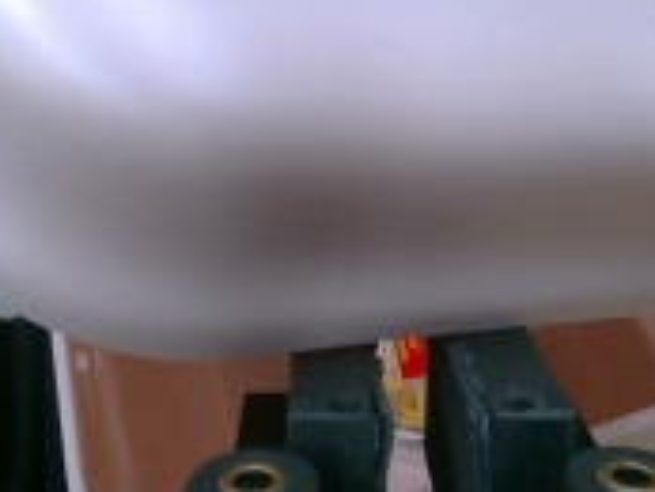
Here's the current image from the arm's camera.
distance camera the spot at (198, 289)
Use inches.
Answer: I'd say 3 in.
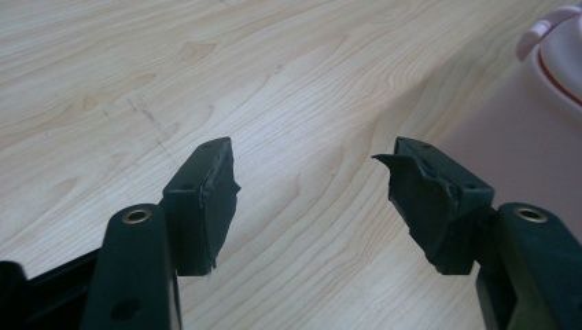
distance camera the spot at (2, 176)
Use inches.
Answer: I'd say 8 in.
